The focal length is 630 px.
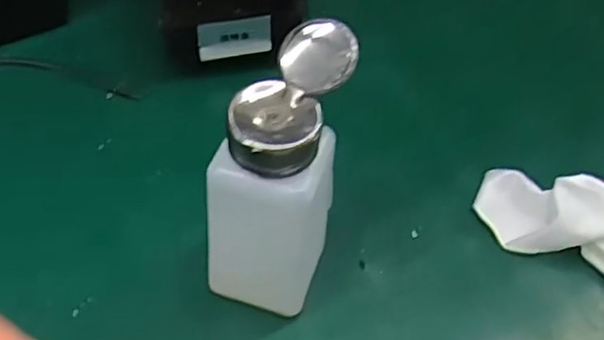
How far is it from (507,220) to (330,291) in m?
0.119

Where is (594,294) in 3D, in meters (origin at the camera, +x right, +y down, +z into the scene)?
(0.168, 0.071, 0.361)

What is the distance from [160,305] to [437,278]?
155 millimetres

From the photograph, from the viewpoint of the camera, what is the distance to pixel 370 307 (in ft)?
1.129

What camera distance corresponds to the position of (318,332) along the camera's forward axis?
337 mm

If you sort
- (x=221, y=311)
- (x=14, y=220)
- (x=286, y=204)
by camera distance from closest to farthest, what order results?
(x=286, y=204)
(x=221, y=311)
(x=14, y=220)

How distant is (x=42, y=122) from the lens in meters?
0.415

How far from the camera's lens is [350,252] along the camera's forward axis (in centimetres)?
36.7

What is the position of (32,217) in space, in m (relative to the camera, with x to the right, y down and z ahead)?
(-0.162, 0.028, 0.377)

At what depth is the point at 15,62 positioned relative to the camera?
1.440ft

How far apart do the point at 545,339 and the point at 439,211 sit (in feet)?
0.311

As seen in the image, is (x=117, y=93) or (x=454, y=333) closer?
(x=454, y=333)

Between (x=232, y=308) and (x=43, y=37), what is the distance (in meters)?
0.257

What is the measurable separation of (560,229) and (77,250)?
0.280 meters

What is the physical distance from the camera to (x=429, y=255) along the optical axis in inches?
14.56

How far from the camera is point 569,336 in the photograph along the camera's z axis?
345 mm

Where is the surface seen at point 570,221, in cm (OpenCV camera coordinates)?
(15.5, 3.0, 36.3)

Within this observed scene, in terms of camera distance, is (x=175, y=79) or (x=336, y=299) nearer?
(x=336, y=299)

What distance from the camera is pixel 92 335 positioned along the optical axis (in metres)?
0.324

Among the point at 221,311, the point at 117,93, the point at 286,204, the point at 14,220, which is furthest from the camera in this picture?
the point at 117,93

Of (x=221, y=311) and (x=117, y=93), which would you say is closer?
(x=221, y=311)

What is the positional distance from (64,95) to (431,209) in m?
0.256

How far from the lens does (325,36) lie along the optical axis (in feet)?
0.881
